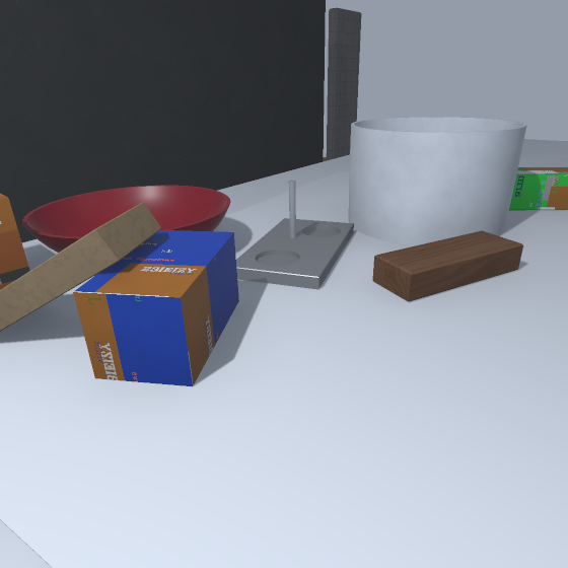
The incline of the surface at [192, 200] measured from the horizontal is 55°.
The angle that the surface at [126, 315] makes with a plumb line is 0°.
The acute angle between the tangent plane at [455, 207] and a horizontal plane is 89°.
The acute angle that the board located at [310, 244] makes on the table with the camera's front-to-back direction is 20°.
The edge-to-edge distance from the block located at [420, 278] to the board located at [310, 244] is 31 millimetres.
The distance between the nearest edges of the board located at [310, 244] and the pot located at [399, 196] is 6 millimetres.
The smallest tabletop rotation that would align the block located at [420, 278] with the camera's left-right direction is 27°.
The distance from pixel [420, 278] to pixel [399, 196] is 104 millimetres.
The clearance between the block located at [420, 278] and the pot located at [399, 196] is 19 millimetres.
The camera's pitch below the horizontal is 25°.
